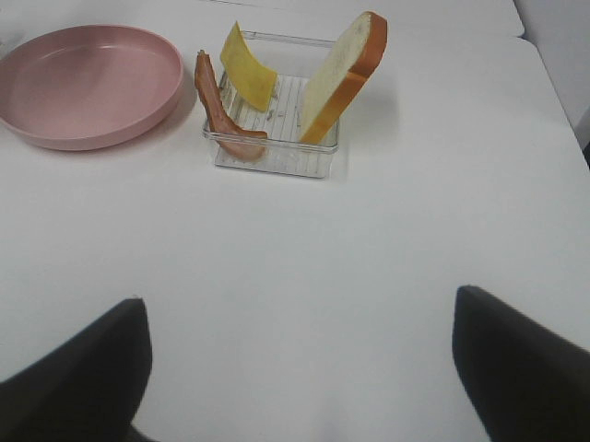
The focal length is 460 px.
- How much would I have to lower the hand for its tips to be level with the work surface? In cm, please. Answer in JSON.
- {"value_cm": 23.8}
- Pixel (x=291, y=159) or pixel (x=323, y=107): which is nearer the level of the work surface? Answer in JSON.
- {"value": "pixel (x=291, y=159)"}
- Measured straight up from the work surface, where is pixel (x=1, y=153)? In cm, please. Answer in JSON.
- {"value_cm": 0.0}
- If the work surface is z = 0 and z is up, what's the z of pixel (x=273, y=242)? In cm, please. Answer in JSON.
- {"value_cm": 0.0}
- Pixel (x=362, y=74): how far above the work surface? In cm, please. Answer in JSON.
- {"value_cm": 10.1}
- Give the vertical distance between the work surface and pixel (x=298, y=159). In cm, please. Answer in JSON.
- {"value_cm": 2.3}
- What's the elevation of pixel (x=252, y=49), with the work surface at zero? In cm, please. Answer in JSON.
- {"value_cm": 2.8}
